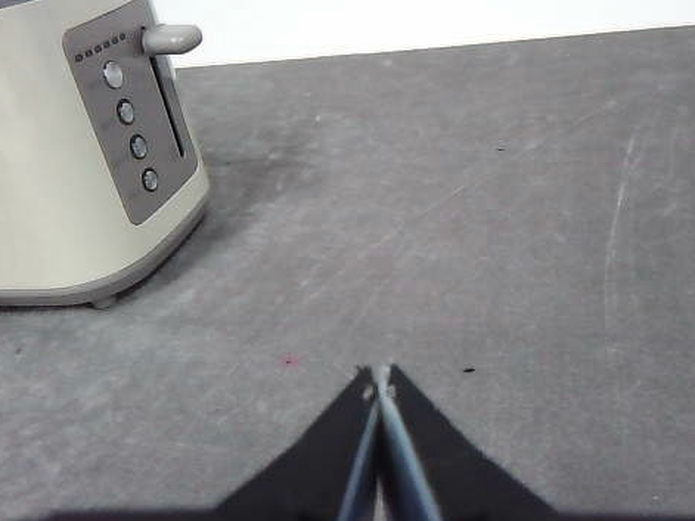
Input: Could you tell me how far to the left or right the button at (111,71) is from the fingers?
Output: Left: 14.4 cm.
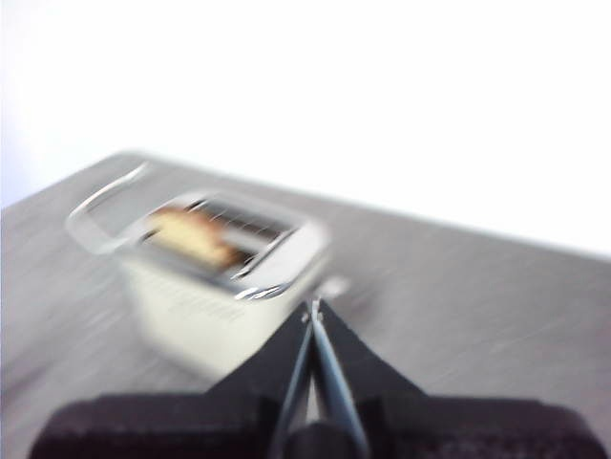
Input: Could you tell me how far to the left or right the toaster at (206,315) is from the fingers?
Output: Left: 12.0 cm.
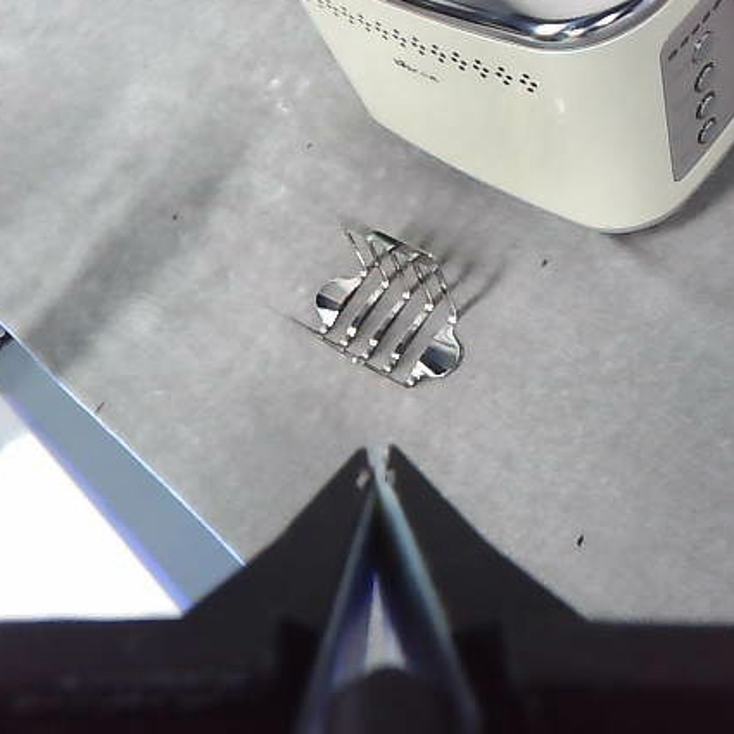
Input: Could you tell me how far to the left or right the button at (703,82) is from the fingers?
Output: Right: 15.2 cm.
